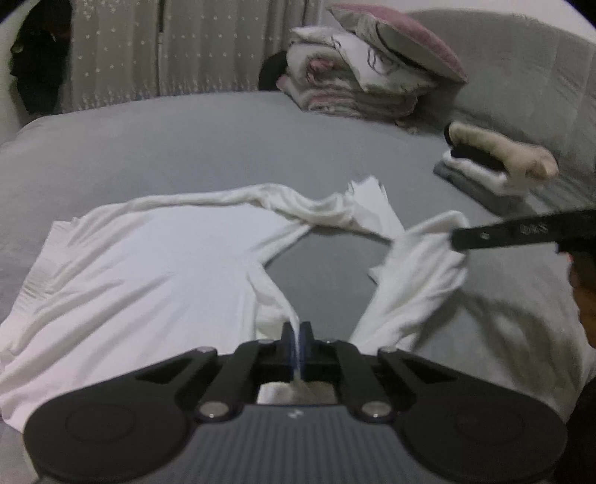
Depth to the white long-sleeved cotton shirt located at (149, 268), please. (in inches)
Depth: 8.8 inches.
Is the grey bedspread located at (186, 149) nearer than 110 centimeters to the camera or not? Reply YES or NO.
YES
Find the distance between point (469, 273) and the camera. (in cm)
It's about 27.8 centimeters away.
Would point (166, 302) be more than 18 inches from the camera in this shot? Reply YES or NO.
NO
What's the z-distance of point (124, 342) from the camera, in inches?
It's 6.5 inches away.
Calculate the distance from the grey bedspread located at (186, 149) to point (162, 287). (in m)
Roughly 0.375 meters.
